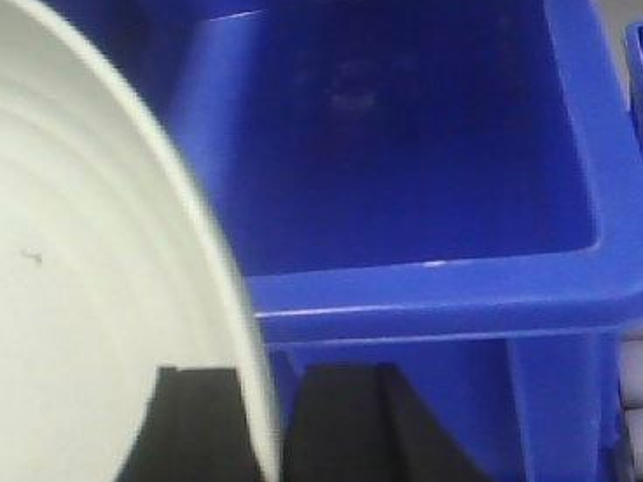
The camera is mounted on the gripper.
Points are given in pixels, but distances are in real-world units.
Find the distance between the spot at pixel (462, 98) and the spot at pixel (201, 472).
approximately 49.9 cm
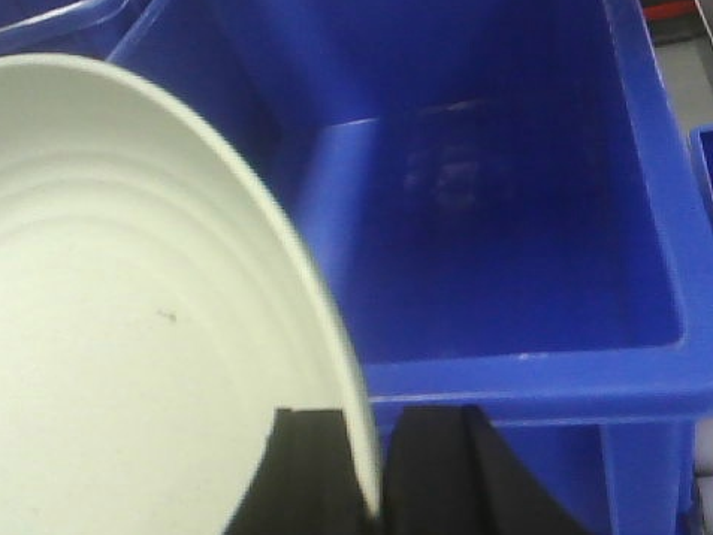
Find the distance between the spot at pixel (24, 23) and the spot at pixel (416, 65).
approximately 31.8 cm
